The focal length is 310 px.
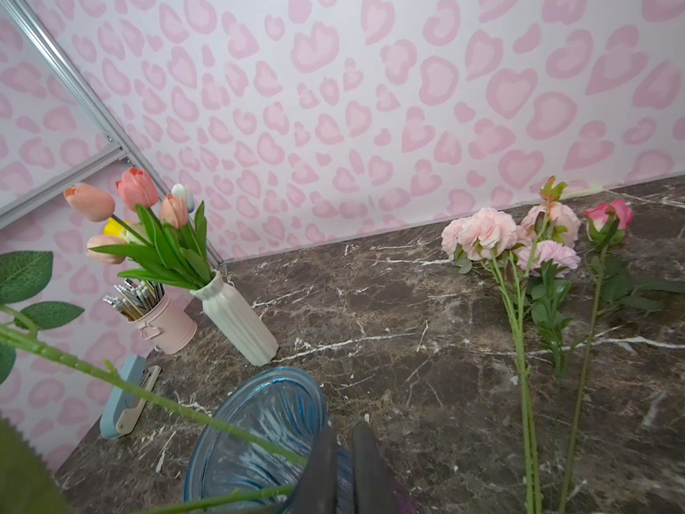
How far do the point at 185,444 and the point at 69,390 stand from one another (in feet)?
1.305

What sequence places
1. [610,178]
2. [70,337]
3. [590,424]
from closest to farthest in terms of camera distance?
[590,424], [610,178], [70,337]

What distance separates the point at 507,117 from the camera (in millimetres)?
547

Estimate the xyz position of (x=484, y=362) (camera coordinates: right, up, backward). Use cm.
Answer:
(18.5, -12.8, -40.0)

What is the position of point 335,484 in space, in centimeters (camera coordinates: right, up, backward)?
(-0.2, -5.1, -7.3)

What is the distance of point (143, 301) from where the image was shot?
655 millimetres

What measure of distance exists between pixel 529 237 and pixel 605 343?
0.551 ft

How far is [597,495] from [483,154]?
19.70 inches

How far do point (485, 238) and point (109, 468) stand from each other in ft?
2.393

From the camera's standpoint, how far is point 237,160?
0.784m

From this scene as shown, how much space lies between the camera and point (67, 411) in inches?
26.79

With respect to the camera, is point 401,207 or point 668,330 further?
point 401,207

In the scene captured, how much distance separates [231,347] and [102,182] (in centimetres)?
53.6

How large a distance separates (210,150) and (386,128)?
451 millimetres

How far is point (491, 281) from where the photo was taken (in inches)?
19.33

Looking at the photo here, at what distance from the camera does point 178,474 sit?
471 millimetres

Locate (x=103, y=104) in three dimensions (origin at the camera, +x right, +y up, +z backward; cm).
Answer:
(-60.7, 36.1, -79.5)

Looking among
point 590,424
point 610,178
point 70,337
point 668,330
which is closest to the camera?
point 590,424

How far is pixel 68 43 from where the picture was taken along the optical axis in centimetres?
72.1

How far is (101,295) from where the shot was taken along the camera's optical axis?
0.768 meters

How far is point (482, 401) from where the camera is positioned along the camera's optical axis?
14.46 inches

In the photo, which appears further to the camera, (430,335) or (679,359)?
(430,335)

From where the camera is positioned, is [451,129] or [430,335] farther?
[451,129]
